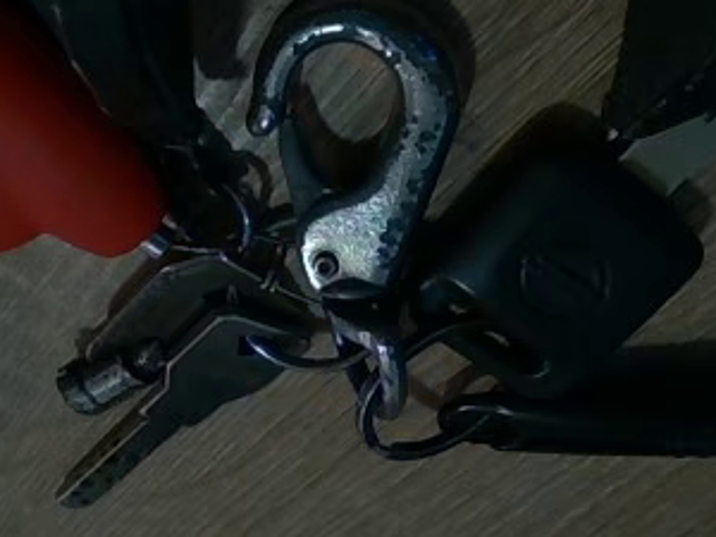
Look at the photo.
point (356, 237) camera depth: 11.9 cm.
point (285, 457) range from camera: 15.6 cm.
depth of point (433, 292): 12.2 cm.
shallower of point (390, 292) and point (17, 335): Point (390, 292).
depth at point (337, 483): 15.9 cm.
distance from camera to point (352, 32): 10.8 cm.
3D dist point (433, 292) to point (390, 292): 0.6 cm.
